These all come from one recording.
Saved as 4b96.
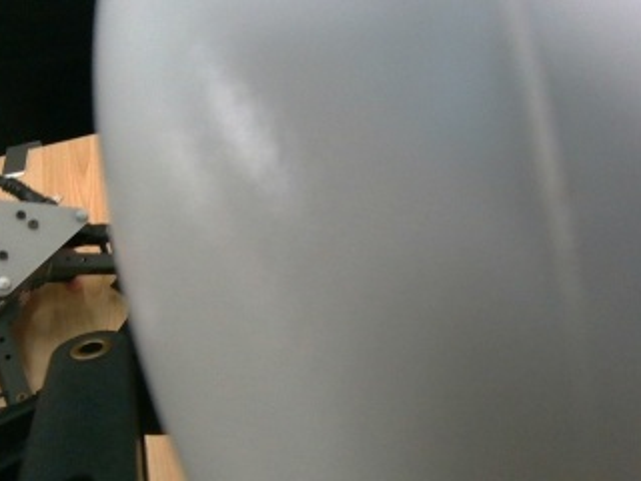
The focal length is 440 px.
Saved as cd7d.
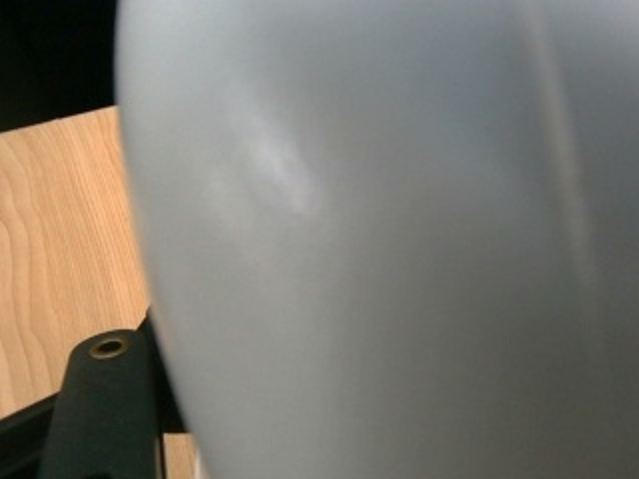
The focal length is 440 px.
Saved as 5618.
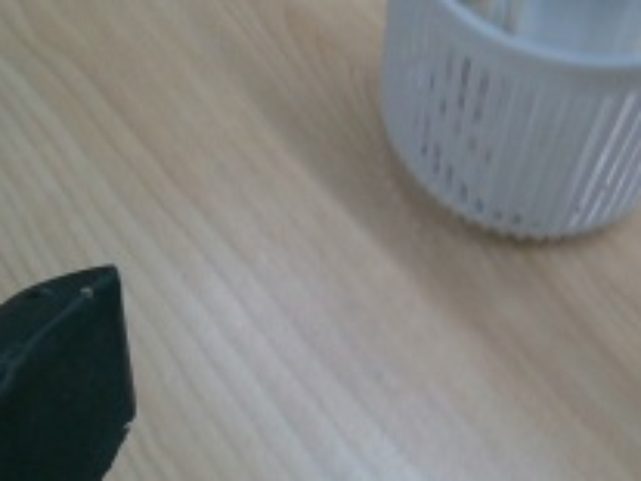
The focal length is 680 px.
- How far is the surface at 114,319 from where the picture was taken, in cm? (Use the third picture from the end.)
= 31.5
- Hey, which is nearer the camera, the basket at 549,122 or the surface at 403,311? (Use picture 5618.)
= basket at 549,122
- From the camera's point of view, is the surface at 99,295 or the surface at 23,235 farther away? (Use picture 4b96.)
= surface at 99,295
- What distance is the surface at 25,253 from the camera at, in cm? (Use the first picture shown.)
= 20.6
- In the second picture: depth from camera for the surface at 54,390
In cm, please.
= 28.1
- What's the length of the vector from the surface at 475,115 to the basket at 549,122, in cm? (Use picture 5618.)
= 2.4
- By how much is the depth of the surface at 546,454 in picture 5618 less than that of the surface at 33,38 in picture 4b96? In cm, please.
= 76.3
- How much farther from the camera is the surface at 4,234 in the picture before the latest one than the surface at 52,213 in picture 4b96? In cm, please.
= 14.4
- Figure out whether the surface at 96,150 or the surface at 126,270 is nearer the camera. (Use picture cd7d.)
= surface at 126,270
